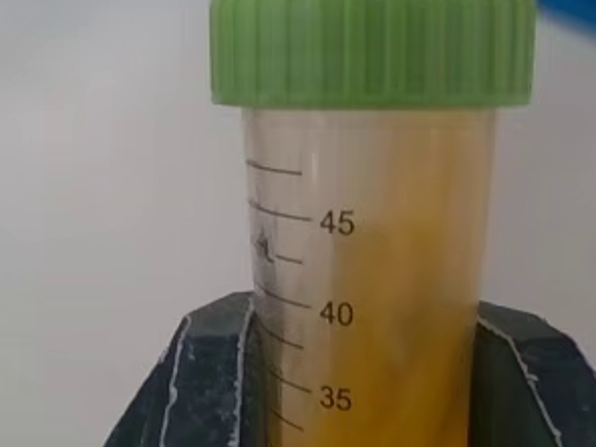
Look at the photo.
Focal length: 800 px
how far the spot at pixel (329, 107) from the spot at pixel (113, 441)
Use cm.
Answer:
Best guess: 3.6cm.
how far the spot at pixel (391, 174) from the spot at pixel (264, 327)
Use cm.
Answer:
Best guess: 2.3cm.
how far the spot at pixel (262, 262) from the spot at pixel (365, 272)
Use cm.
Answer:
Best guess: 1.3cm.
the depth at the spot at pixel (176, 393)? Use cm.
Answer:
It's 7.4cm away.
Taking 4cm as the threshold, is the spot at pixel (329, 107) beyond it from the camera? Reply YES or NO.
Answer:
YES
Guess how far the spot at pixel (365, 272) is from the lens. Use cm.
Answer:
Roughly 7.8cm from the viewpoint.
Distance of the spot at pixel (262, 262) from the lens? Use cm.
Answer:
Roughly 8.7cm.
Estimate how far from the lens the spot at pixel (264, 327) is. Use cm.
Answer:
Estimated at 8.8cm.
